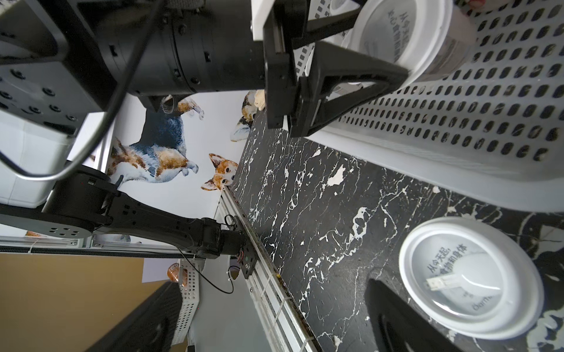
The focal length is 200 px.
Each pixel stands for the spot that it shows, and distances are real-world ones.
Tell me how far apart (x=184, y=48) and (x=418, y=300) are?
0.796 feet

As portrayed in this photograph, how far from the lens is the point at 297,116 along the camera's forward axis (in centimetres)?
15.4

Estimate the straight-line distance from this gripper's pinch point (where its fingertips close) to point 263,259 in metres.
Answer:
0.398

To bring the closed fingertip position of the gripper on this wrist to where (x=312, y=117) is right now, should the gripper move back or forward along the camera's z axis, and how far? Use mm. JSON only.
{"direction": "forward", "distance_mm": 58}

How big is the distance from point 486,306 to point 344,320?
0.615ft

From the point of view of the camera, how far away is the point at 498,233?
0.431ft

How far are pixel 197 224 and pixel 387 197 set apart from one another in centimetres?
41.4

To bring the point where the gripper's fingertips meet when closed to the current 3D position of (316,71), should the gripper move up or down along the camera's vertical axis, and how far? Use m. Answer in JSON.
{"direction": "up", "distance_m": 0.116}

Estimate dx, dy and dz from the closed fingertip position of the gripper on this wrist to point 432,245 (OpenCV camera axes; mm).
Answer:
(124, -2, 59)

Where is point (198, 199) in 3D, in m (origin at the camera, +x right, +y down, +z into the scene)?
(-0.309, 0.081, 0.813)

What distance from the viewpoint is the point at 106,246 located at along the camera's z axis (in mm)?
731

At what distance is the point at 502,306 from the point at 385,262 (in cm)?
13.1

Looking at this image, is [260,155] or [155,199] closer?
[260,155]

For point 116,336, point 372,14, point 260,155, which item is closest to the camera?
point 116,336

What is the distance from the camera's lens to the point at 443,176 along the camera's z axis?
0.415ft

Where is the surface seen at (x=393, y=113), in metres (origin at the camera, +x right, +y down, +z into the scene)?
(0.165, -0.083, 0.271)

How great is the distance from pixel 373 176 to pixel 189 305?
829 millimetres

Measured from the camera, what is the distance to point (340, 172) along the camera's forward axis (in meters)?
0.335

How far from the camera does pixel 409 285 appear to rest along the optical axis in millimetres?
155

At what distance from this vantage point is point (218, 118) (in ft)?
2.443

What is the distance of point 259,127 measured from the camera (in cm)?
67.1

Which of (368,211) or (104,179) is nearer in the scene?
(368,211)

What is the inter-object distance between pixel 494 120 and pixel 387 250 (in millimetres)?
162

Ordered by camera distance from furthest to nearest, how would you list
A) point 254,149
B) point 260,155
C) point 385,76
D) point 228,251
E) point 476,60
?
1. point 254,149
2. point 260,155
3. point 228,251
4. point 476,60
5. point 385,76

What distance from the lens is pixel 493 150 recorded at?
181mm

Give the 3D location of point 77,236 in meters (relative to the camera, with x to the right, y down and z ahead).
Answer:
(-0.317, 0.088, 0.319)

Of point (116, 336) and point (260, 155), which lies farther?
point (260, 155)
